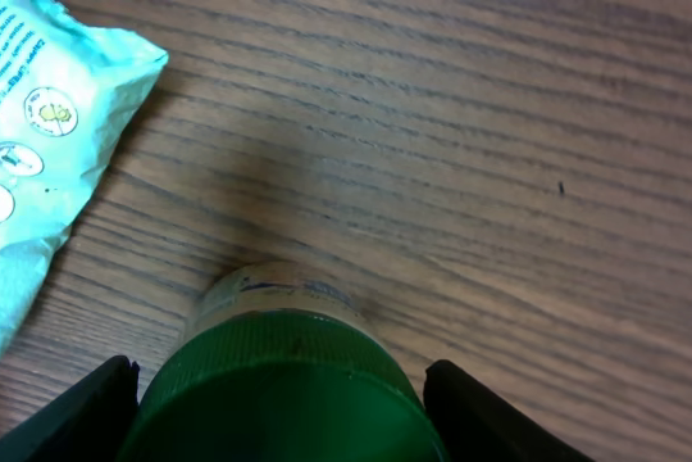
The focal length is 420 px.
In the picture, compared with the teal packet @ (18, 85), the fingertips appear lower.
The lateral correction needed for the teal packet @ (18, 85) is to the left.
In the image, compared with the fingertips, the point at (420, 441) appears lower.
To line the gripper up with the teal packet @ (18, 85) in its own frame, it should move 7.0cm left and 6.1cm up.
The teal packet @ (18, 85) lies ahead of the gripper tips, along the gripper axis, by 3.8cm.
